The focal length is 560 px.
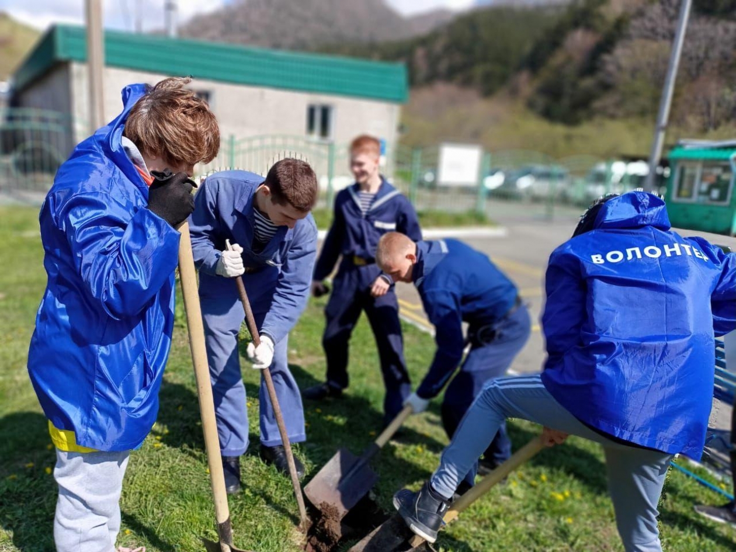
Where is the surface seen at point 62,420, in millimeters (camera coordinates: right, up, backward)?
(-971, -460, -1766)

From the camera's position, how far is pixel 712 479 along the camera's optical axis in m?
3.72

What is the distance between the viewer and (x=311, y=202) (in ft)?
7.59

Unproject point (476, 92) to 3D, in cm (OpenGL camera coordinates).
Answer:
(989, 1680, -5075)

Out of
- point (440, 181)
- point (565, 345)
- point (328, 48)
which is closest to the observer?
point (565, 345)

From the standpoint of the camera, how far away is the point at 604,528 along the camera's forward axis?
315 centimetres

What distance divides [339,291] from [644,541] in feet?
7.72

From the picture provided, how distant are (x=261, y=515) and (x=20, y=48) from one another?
79747 mm

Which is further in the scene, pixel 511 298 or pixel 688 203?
pixel 688 203

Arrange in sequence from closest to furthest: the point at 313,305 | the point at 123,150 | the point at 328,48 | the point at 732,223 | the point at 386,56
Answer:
the point at 123,150
the point at 732,223
the point at 313,305
the point at 328,48
the point at 386,56

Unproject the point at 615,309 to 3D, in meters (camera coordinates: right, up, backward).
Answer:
(0.82, -0.11, -1.84)

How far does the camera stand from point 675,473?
3.70m

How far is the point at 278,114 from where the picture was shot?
17562 mm

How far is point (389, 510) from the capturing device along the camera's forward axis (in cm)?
296

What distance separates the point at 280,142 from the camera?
15.0 meters

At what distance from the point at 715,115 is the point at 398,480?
12.9 ft

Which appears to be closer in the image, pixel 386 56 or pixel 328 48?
pixel 328 48

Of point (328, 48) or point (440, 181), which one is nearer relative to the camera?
point (440, 181)

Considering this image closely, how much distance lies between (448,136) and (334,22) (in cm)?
2156

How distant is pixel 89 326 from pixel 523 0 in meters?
64.6

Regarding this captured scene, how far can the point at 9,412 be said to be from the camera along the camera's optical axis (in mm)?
3635

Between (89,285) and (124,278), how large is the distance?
11cm

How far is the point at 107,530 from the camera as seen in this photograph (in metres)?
2.01
